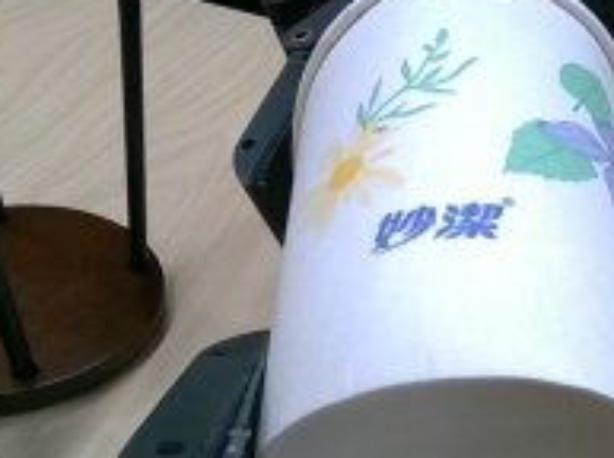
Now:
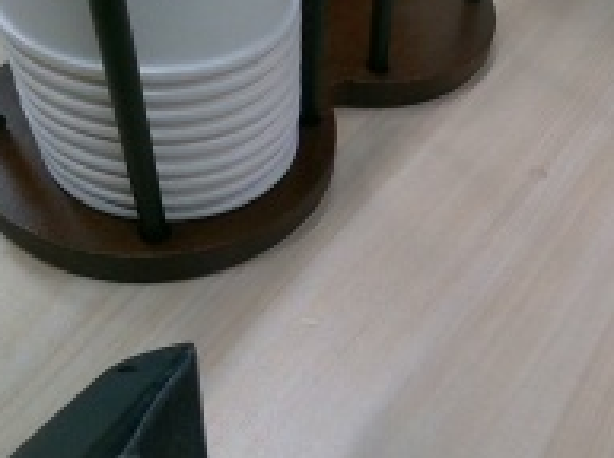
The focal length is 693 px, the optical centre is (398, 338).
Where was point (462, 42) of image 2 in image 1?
[132, 318]
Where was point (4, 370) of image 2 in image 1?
out of view
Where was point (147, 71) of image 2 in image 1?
out of view
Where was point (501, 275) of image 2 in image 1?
out of view
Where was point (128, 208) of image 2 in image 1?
out of view
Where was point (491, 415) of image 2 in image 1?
out of view
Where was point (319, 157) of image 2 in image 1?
out of view
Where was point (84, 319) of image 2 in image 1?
out of view
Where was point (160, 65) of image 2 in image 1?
out of view
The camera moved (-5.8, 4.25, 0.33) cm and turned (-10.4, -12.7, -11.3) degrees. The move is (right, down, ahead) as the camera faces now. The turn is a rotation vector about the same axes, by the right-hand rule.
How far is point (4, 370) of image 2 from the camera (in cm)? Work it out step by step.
In image 1: out of view, so can't triangulate
Estimated depth ≈ 16.6 cm
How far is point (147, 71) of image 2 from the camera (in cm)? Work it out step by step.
In image 1: out of view, so can't triangulate
Estimated depth ≈ 14.8 cm
